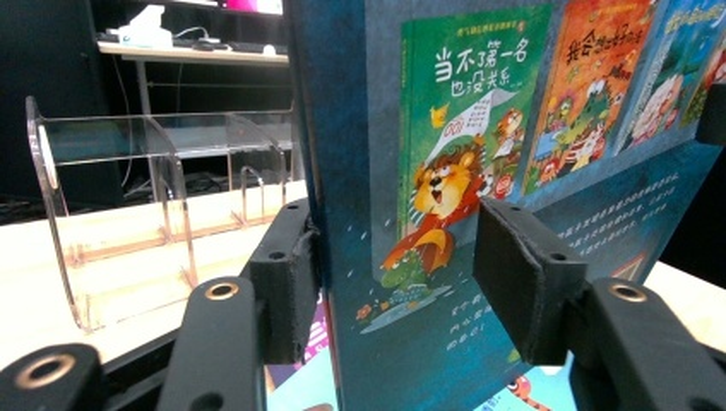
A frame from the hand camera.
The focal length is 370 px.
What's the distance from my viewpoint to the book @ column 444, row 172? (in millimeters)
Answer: Seen from the camera, the book @ column 444, row 172 lies at a depth of 94 mm.
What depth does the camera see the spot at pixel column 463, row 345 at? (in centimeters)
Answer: From where the picture was taken, the spot at pixel column 463, row 345 is about 16.0 cm away.
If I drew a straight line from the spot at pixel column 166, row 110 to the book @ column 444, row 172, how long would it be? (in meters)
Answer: The book @ column 444, row 172 lies at a distance from the spot at pixel column 166, row 110 of about 1.977 m.
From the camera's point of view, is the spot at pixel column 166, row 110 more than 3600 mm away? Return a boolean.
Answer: False
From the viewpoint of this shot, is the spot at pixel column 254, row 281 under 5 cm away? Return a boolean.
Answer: False
